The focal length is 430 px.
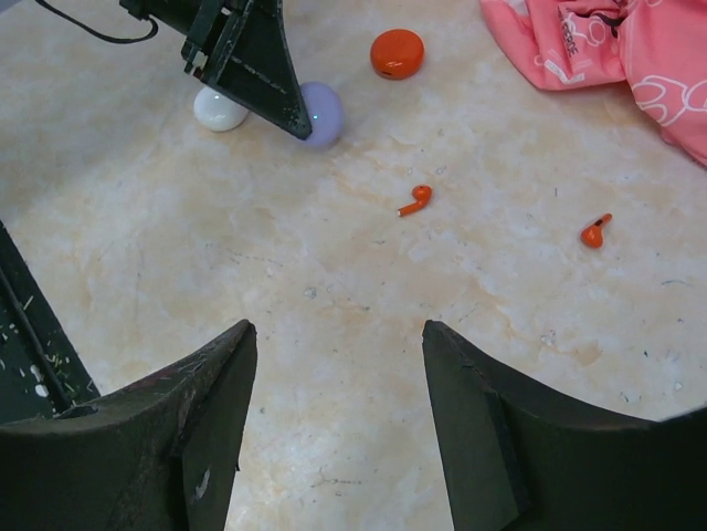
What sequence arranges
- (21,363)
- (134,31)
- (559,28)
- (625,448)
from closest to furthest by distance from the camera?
(625,448)
(21,363)
(559,28)
(134,31)

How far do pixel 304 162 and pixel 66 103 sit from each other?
262 mm

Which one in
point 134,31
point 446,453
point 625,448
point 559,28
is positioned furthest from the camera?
point 134,31

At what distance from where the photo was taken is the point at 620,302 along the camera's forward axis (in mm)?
301

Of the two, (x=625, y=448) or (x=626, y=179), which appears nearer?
(x=625, y=448)

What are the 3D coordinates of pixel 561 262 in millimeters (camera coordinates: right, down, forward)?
(153, -5, 316)

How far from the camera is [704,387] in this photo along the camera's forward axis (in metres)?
0.276

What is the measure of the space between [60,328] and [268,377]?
178mm

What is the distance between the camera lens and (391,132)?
0.375m

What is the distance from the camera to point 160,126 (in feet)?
1.324

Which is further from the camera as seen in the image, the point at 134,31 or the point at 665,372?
the point at 134,31

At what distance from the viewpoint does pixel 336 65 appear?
0.410 m

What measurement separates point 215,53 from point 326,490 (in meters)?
0.289

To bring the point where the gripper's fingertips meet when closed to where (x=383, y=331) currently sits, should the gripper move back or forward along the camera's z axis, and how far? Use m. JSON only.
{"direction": "forward", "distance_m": 0.161}

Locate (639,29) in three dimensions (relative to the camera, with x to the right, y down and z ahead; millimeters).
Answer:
(223, -187, 333)

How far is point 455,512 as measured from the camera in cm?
10.8

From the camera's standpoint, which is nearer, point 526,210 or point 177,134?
point 526,210

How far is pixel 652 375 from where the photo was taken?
0.281m

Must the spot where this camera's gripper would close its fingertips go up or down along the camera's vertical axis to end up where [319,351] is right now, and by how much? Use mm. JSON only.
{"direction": "down", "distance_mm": 38}

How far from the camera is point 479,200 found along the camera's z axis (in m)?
0.341

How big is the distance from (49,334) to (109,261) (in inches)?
2.84

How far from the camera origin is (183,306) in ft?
1.092

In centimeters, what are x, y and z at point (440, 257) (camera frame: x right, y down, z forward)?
(6.5, -0.9, 32.7)

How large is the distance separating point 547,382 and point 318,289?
0.562 ft

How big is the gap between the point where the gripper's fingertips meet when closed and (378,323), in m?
0.166

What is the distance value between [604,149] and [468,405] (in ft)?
1.093

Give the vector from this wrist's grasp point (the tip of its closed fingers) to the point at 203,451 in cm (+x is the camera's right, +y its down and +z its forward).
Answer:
(-2.8, 1.9, -5.7)
